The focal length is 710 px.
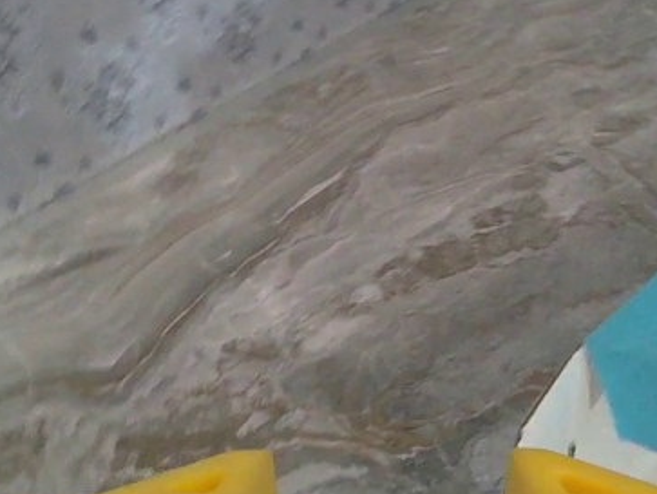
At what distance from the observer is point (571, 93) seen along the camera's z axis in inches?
19.92

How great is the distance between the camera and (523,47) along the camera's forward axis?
55.7cm

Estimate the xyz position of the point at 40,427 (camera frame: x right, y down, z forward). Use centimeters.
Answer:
(-13.5, 8.5, 34.6)

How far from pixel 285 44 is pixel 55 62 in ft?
0.644

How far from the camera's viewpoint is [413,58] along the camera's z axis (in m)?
0.559

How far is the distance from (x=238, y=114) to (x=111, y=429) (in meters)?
0.260

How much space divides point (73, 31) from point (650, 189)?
1.222ft

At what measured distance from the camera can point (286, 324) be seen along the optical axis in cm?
37.6

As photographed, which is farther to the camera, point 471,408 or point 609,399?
point 471,408

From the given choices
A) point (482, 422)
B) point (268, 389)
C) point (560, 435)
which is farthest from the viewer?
point (268, 389)

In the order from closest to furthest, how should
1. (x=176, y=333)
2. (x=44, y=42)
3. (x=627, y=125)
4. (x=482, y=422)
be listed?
1. (x=482, y=422)
2. (x=176, y=333)
3. (x=44, y=42)
4. (x=627, y=125)

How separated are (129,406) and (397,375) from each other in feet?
0.423

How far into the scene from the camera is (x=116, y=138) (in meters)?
0.509

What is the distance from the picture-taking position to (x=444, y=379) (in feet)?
1.123

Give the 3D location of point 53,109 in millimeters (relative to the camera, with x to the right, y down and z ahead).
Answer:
(-176, -89, 465)

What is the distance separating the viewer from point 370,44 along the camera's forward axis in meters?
0.582

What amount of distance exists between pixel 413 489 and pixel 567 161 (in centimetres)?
24.7

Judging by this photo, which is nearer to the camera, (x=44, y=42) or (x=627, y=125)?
(x=44, y=42)

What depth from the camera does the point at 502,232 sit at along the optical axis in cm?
41.0

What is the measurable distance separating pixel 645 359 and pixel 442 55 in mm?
429

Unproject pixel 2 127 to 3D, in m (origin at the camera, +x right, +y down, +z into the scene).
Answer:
(-0.199, -0.074, 0.447)

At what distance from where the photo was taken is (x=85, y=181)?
1.618ft

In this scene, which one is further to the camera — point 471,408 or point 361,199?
point 361,199
